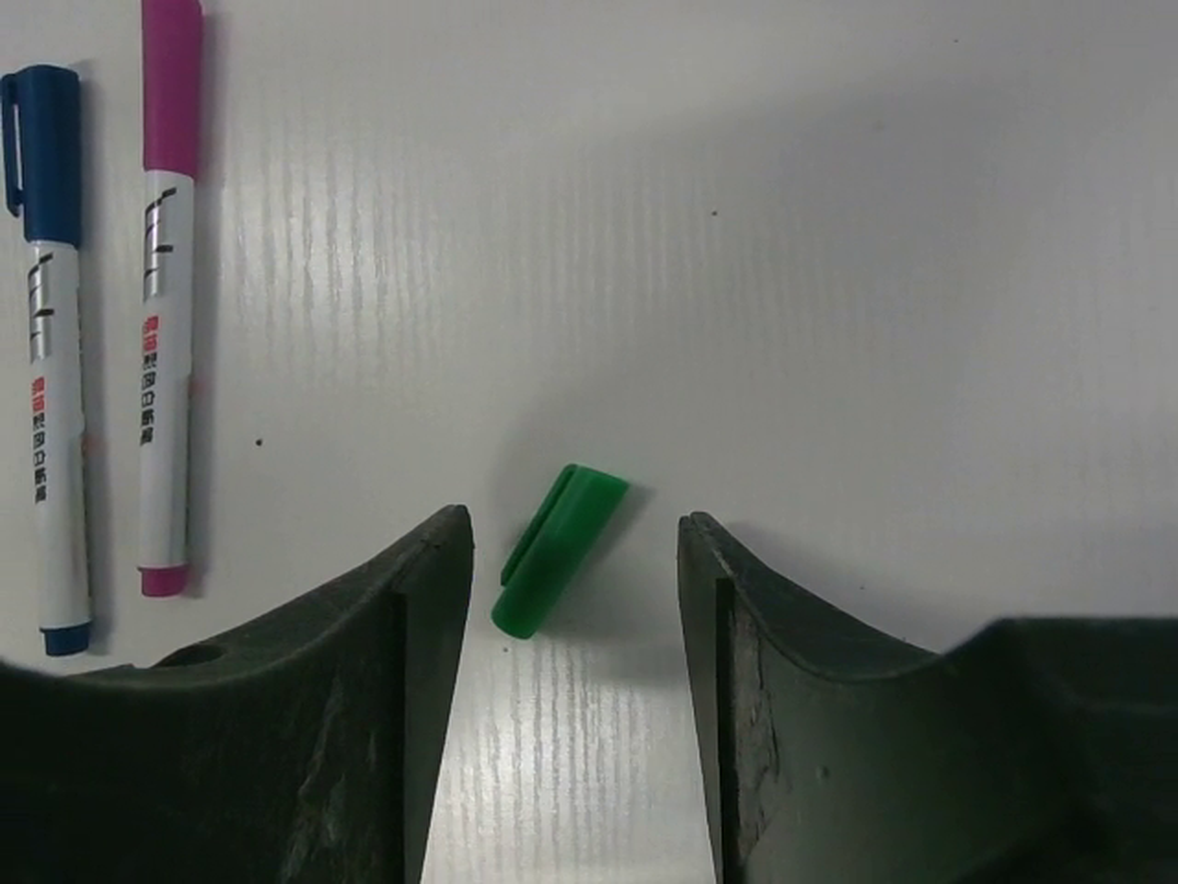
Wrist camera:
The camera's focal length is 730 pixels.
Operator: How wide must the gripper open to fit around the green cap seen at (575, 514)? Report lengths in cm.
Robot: 1.4 centimetres.
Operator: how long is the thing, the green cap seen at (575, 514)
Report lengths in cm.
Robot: 4.1 centimetres.
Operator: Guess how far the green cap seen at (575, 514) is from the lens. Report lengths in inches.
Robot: 6.0 inches.
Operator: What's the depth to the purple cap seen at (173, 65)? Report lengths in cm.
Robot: 16.4 centimetres.
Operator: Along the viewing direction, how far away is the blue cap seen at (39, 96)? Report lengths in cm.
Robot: 16.8 centimetres.
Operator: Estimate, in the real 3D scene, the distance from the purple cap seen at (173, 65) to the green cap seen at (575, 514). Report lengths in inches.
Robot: 5.4 inches.
